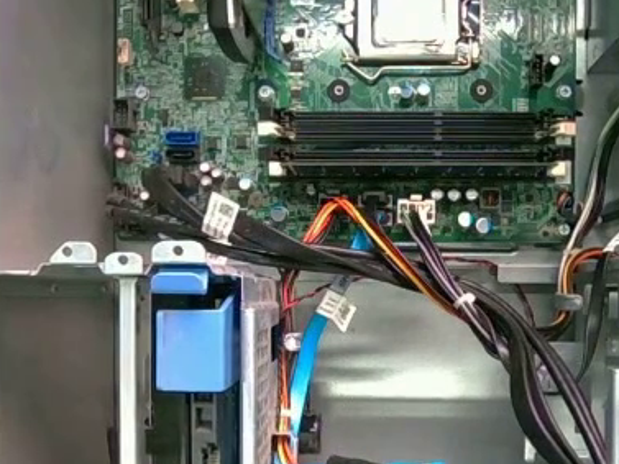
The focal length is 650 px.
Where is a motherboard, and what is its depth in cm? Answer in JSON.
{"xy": [376, 56], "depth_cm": 33.9}
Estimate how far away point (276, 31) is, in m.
0.344
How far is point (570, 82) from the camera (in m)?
0.340
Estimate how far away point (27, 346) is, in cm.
26.6
